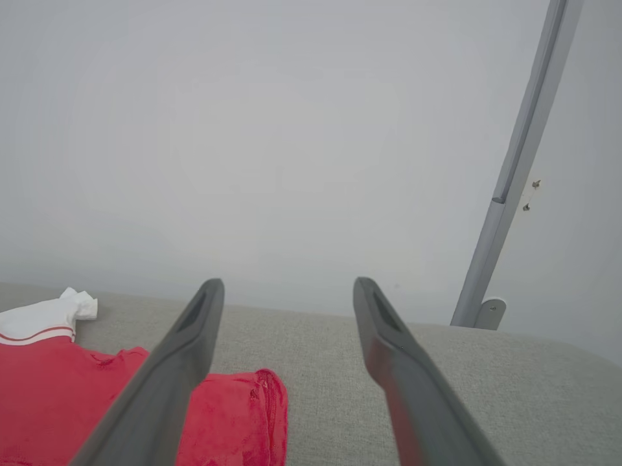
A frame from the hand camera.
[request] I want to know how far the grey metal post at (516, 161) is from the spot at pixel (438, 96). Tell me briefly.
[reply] Around 154 millimetres, point to point.
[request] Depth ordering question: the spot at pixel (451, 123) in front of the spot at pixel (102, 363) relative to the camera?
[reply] no
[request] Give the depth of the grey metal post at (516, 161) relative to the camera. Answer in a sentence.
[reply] I'd estimate 475 millimetres.
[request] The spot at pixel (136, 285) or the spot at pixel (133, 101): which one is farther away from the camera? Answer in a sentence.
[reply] That would be the spot at pixel (136, 285).
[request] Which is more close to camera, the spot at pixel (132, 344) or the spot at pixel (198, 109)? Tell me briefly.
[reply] Closer: the spot at pixel (132, 344)
